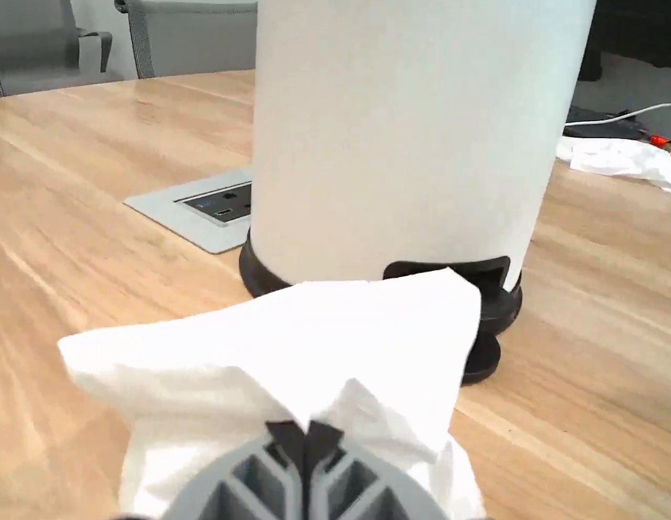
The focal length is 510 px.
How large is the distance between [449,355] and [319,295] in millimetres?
36

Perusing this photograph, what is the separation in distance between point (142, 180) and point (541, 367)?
0.357 m

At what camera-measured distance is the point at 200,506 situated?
0.256ft

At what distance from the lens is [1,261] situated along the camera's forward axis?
29.8 centimetres

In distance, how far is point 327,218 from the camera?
0.819 feet

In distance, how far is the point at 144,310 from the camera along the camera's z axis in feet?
0.890

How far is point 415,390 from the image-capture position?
0.118 metres

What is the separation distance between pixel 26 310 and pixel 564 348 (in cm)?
29.9

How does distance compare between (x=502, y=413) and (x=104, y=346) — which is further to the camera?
(x=502, y=413)

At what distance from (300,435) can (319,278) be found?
161 mm

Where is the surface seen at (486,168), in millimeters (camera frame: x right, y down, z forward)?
(67, -41, 229)

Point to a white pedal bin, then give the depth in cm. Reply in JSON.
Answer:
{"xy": [417, 36], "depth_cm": 20.3}

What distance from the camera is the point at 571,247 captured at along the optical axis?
416 millimetres

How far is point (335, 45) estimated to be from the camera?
0.710ft

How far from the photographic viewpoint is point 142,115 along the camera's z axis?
2.149ft

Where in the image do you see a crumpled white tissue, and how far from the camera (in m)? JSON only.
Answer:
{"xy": [271, 357], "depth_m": 0.114}

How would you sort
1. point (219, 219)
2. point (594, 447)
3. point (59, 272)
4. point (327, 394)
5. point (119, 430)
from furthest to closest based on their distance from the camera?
point (219, 219), point (59, 272), point (594, 447), point (119, 430), point (327, 394)

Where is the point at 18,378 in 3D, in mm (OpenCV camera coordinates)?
(-144, 53, 212)

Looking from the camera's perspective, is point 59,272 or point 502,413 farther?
point 59,272

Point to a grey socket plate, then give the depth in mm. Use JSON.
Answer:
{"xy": [191, 211], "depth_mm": 393}
